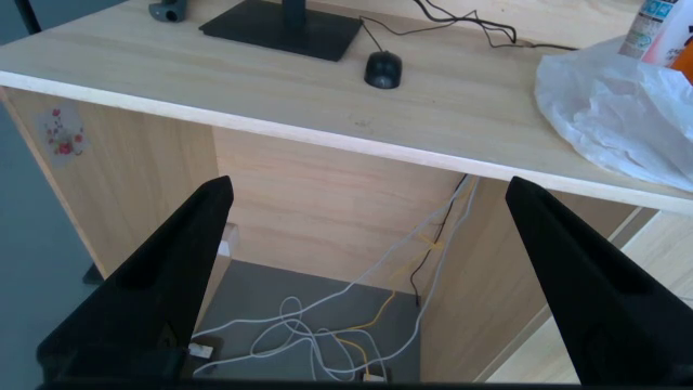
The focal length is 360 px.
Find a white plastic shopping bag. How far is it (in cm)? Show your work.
Pixel: (614, 101)
Edge pixels: (604, 167), (635, 60)
Size in pixels = sqrt((635 - 604)^2 + (167 - 60)^2) = 111 px
Real size ≈ 11.2 cm
Depth = focal length * real size / size in pixels = 360 * 11.2 / 111 = 36.3 cm
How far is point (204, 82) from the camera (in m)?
0.414
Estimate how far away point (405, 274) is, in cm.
122.5
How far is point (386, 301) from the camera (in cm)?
125.9
